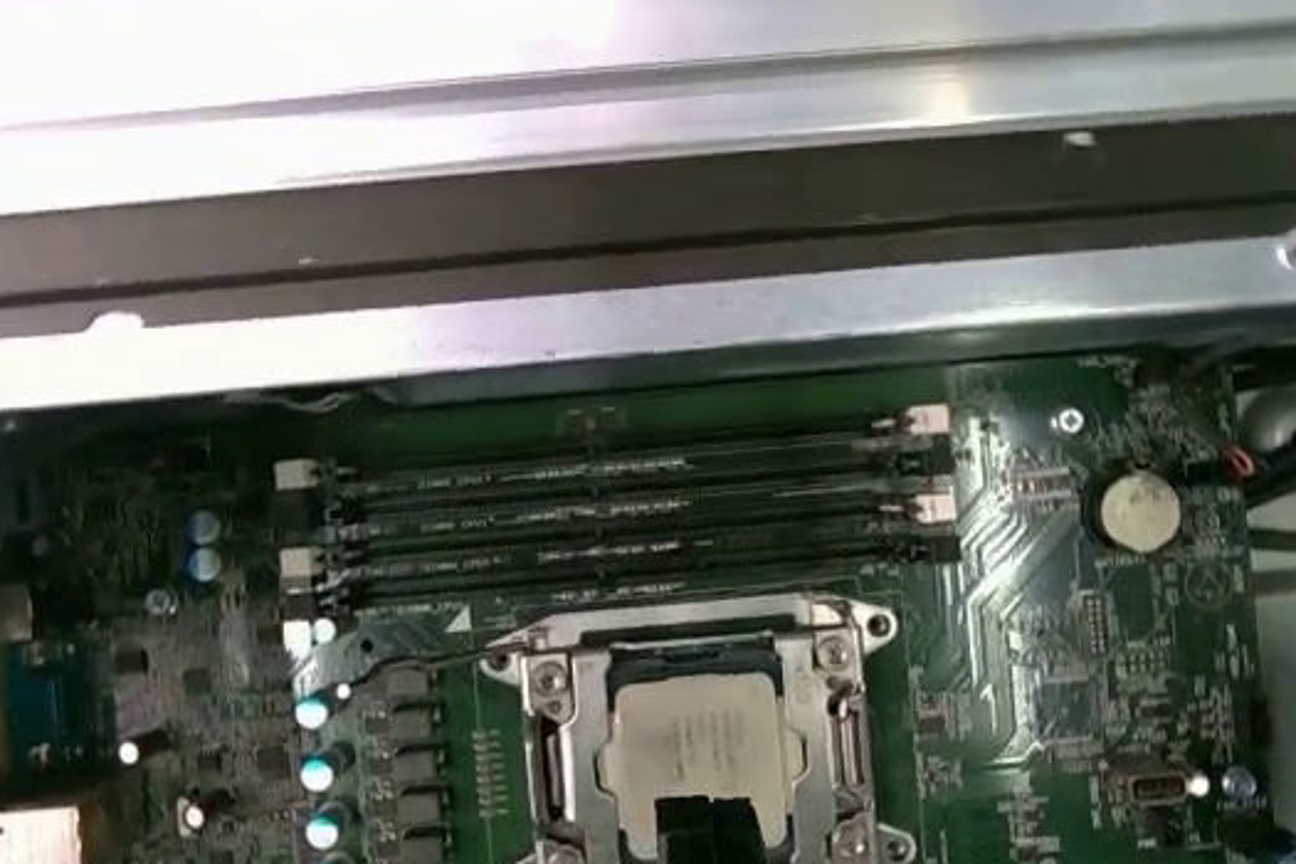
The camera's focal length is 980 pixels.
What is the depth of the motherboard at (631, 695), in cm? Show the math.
Actual size ≈ 30.5 cm
Edges: (9, 704), (1258, 686)
Size in pixels = √((1258 − 9)² + (704 − 686)²) = 1249 px
Distance from the camera = focal length × actual size / size in pixels = 980 × 30.5 / 1249 = 23.9 cm
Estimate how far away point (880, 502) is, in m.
0.239
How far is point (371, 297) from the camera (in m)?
0.092
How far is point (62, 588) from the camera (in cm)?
22.8
